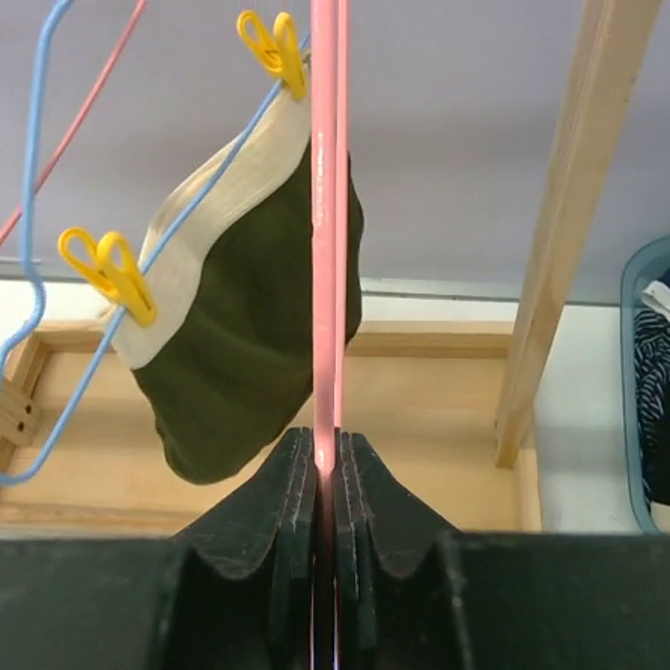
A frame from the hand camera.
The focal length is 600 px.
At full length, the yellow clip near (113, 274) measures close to 0.051 m.
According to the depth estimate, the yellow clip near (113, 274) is 0.265 m from the camera.
